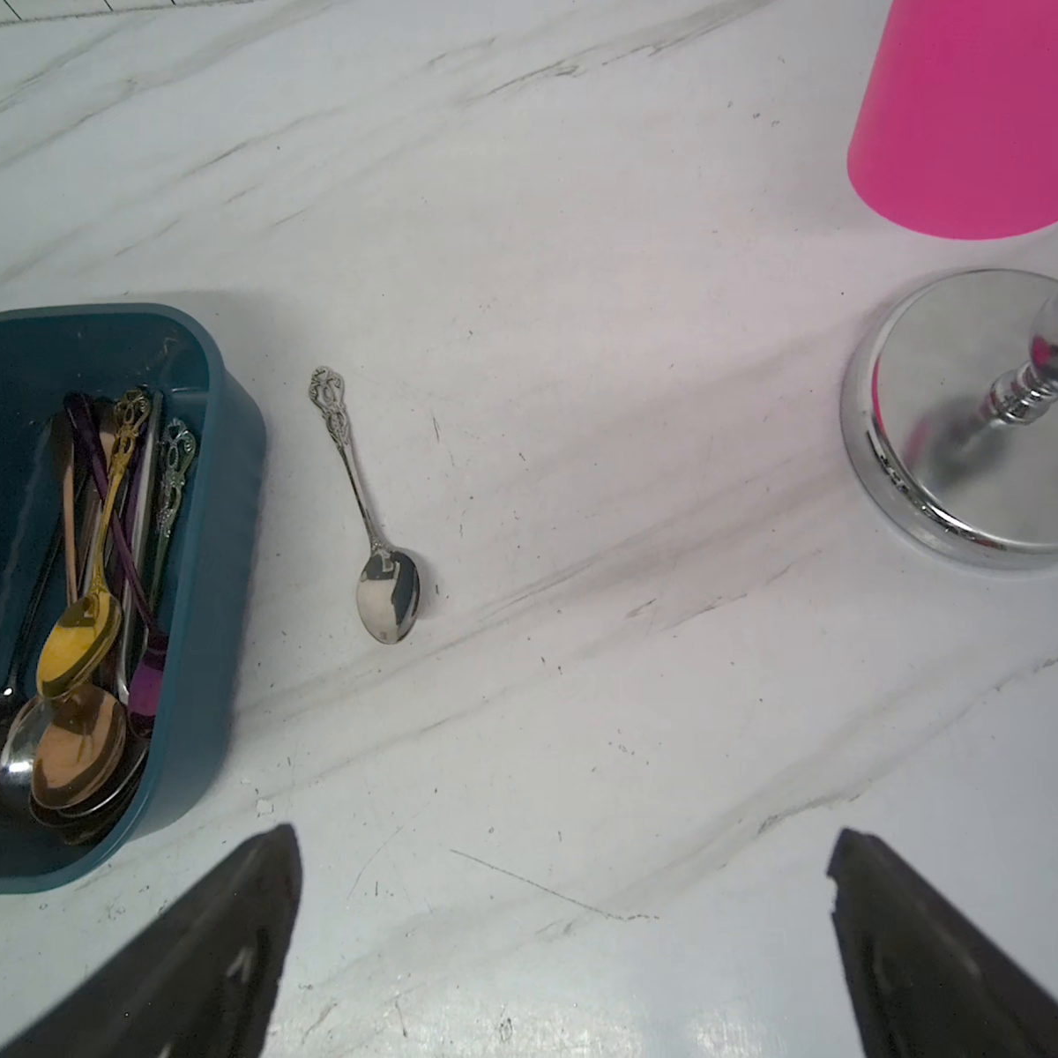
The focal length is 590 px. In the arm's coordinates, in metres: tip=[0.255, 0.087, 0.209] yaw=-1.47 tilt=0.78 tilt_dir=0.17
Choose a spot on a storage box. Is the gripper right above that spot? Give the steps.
Storage box: at (230, 515)
Going straight down, the gripper lands at: (592, 782)
Gap right in the image ≈ -0.177 m
Gap up in the image ≈ 0.114 m
Image right, in the arm's axes = (cos(yaw), sin(yaw)) = (cos(-1.47), sin(-1.47)) = (0.101, -0.995)
Image up, in the arm's axes = (-sin(yaw), cos(yaw)) = (0.995, 0.101)
Move = gap right × image right + gap up × image up = -0.177 × (0.101, -0.995) + 0.114 × (0.995, 0.101) = (0.096, 0.188) m
New position = tip + move = (0.255, 0.087) + (0.096, 0.188) = (0.351, 0.275) m
Length of the move = √(0.096² + 0.188²) = 0.211 m
Lined up (within 0.02 m)? 0.211 ≥ 0.02, so no
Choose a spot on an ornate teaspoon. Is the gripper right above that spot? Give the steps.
Ornate teaspoon: at (379, 549)
Going straight down, the gripper lands at: (592, 782)
Gap right in the image ≈ -0.111 m
Gap up in the image ≈ 0.106 m
Image right, in the arm's axes = (cos(yaw), sin(yaw)) = (cos(-1.47), sin(-1.47)) = (0.101, -0.995)
Image up, in the arm's axes = (-sin(yaw), cos(yaw)) = (0.995, 0.101)
Move = gap right × image right + gap up × image up = -0.111 × (0.101, -0.995) + 0.106 × (0.995, 0.101) = (0.094, 0.121) m
New position = tip + move = (0.255, 0.087) + (0.094, 0.121) = (0.349, 0.208) m
Length of the move = √(0.094² + 0.121²) = 0.153 m
Lined up (within 0.02 m)? 0.153 ≥ 0.02, so no
